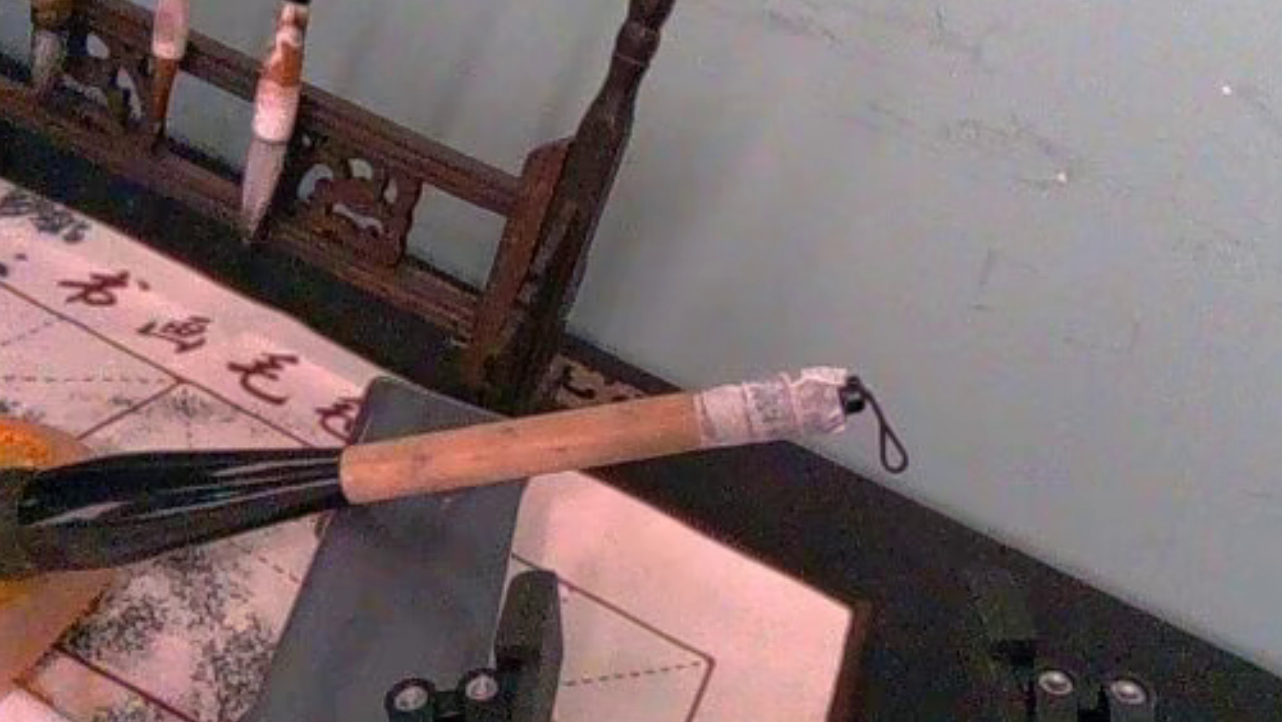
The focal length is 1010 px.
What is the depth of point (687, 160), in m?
0.424
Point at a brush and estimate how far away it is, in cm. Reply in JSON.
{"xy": [111, 510], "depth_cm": 20.8}
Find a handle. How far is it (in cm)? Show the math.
Pixel: (799, 403)
Opposite edges: (342, 474), (853, 395)
Apparent size = sqrt((853 - 342)^2 + (474 - 395)^2) = 517 px
True size ≈ 11.3 cm
Distance from the camera = focal length * true size / apparent size = 1010 * 11.3 / 517 = 22.1 cm
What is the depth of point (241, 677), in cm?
25.6
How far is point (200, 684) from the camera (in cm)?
25.0
